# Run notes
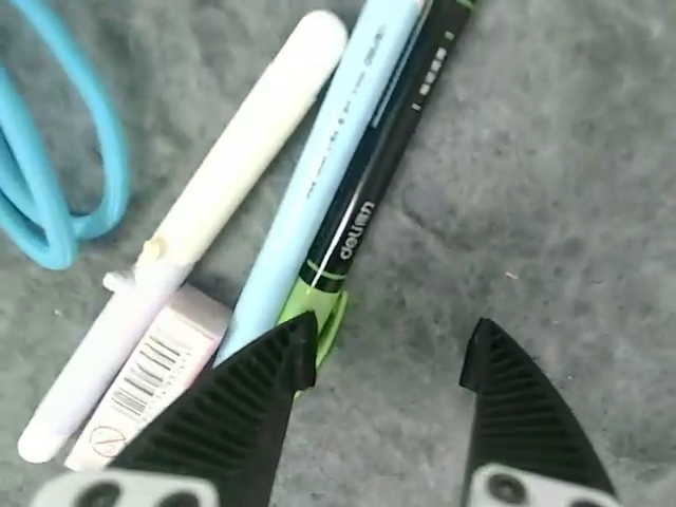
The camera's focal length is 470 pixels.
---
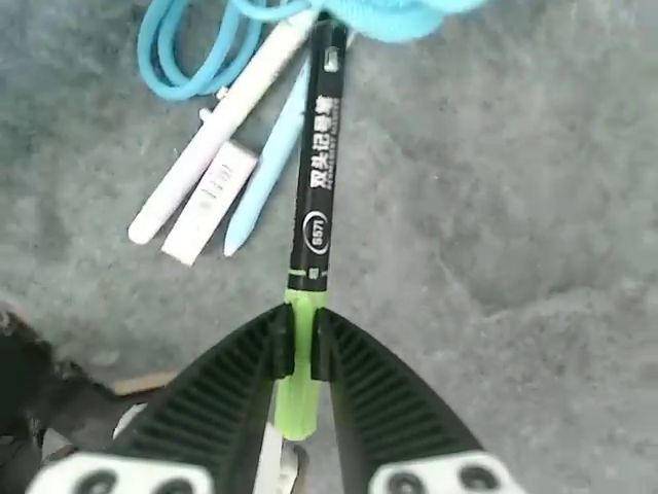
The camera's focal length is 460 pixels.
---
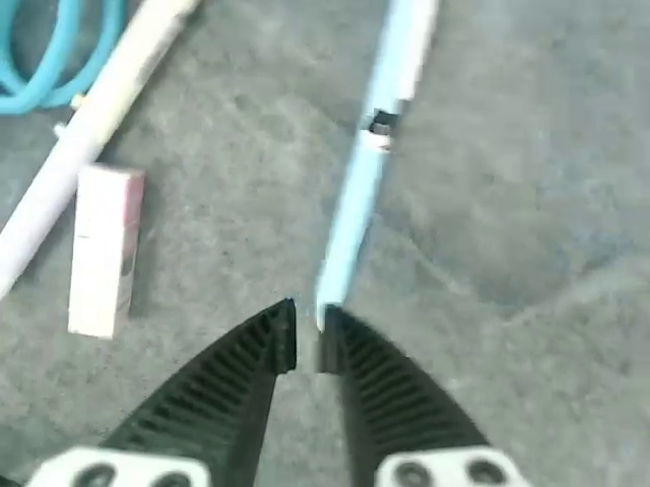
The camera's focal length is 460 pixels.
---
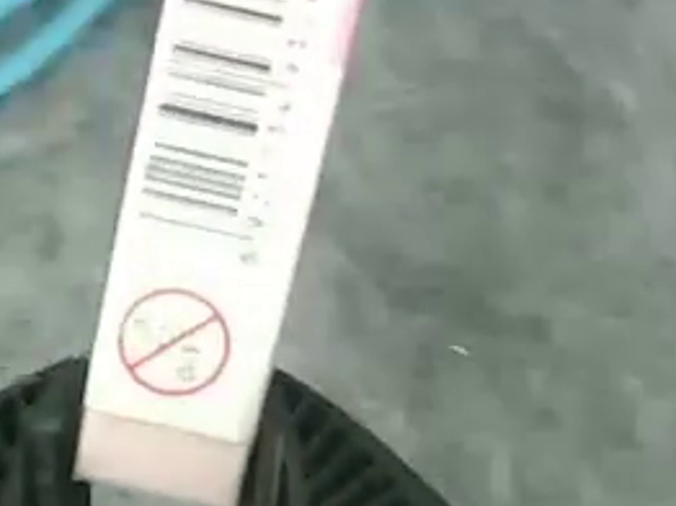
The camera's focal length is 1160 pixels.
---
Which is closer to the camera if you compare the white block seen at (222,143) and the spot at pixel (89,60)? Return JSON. {"answer": "white block seen at (222,143)"}
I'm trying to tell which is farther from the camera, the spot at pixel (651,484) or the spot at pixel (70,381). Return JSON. {"answer": "spot at pixel (651,484)"}
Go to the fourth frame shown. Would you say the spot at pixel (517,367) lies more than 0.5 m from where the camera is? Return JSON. {"answer": false}
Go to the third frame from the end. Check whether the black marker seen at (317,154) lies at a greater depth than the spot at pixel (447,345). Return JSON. {"answer": false}
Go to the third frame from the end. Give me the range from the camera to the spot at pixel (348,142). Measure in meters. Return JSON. {"answer_m": 0.212}
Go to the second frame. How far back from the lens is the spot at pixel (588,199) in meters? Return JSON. {"answer_m": 0.227}
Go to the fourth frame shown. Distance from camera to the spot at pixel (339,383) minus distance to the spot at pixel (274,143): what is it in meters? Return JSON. {"answer_m": 0.133}
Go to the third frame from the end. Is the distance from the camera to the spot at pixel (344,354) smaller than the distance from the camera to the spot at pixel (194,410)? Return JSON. {"answer": false}
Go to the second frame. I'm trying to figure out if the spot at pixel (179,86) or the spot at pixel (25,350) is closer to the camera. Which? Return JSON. {"answer": "spot at pixel (179,86)"}
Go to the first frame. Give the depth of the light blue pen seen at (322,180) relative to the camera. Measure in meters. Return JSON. {"answer_m": 0.109}
